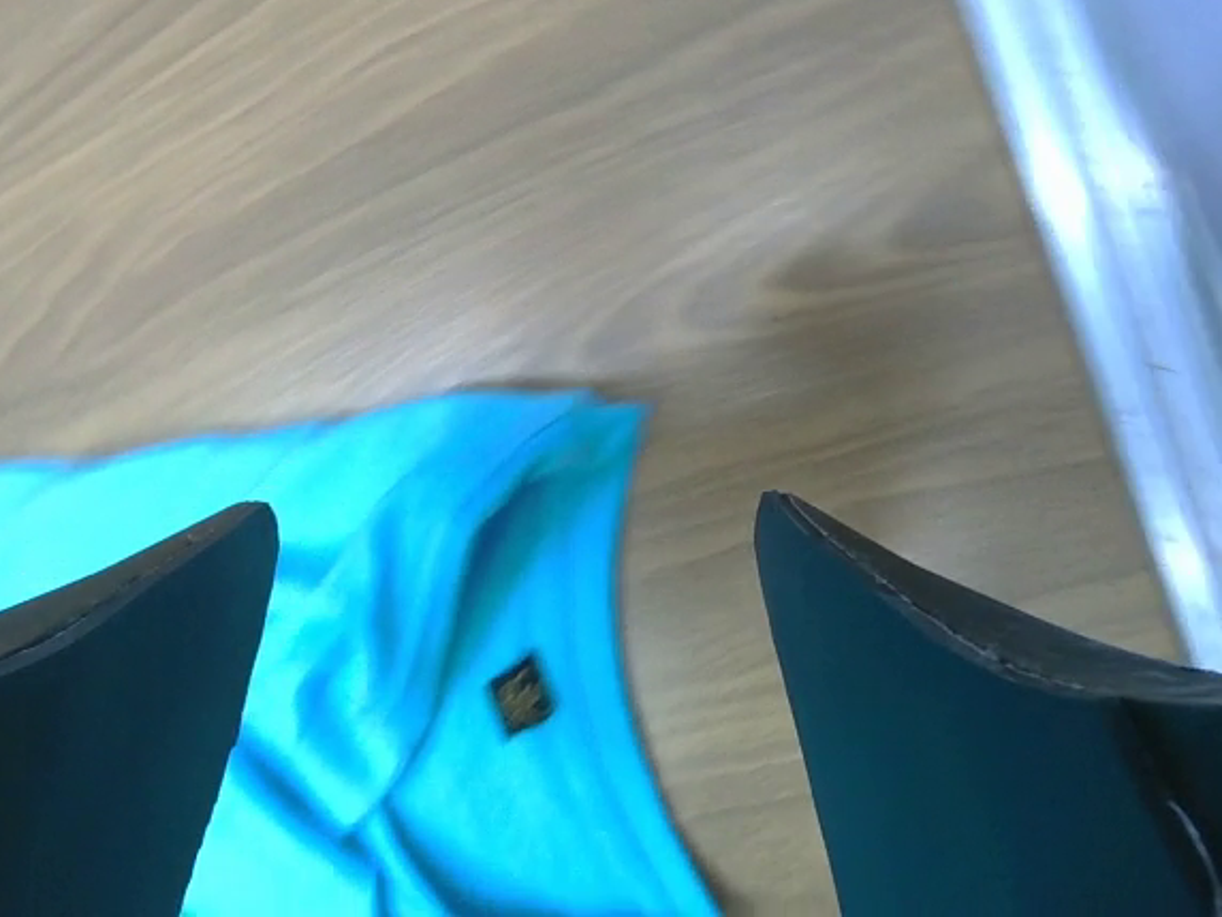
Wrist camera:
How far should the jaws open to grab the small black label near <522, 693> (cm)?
Close to 1.5 centimeters.
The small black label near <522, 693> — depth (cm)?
The camera is 22.9 centimeters from the small black label near <522, 693>.
